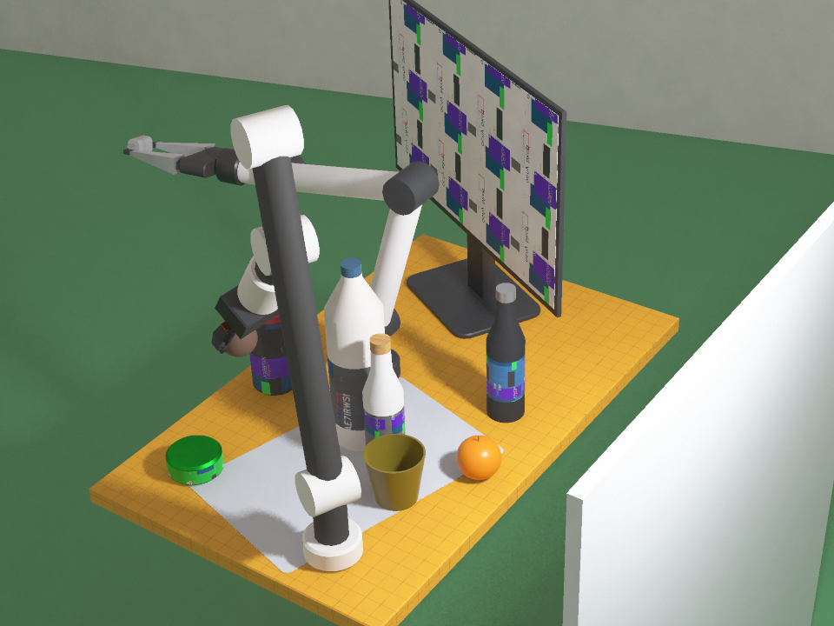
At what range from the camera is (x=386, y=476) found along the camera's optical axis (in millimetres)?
2129

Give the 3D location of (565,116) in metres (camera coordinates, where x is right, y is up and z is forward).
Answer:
(0.214, 0.283, 2.167)

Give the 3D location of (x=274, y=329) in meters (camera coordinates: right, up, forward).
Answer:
(-0.224, -0.025, 2.347)

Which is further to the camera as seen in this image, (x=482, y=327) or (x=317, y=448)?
(x=482, y=327)

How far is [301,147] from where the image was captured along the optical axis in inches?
72.48

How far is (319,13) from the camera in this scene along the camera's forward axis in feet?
15.443

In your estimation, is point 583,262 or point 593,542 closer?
point 593,542

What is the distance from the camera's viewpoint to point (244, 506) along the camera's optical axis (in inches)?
86.56

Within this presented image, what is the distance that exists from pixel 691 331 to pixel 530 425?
4.597ft

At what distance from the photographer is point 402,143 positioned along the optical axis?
107.36 inches

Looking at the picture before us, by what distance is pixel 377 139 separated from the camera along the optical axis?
4548 mm

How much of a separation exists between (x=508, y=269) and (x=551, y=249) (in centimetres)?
17.1

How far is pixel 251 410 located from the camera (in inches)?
94.20

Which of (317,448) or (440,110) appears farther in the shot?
(440,110)

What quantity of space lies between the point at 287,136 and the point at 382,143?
2717 millimetres

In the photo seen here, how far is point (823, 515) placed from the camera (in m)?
2.573

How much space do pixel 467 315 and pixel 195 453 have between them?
0.575m
